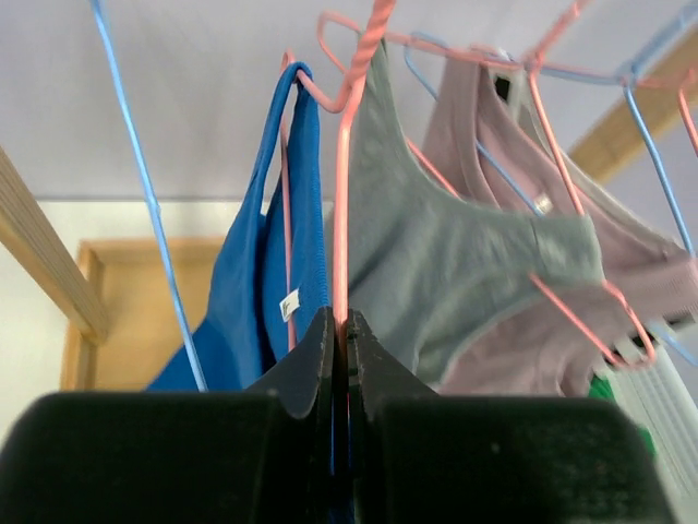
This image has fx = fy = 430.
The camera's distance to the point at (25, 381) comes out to 52 centimetres.
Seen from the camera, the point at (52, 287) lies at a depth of 41 centimetres.
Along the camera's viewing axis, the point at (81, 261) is 57 centimetres out.
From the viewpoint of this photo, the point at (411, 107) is 65 centimetres away.
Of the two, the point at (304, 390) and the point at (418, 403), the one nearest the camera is the point at (418, 403).
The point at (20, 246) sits 34 centimetres from the camera.
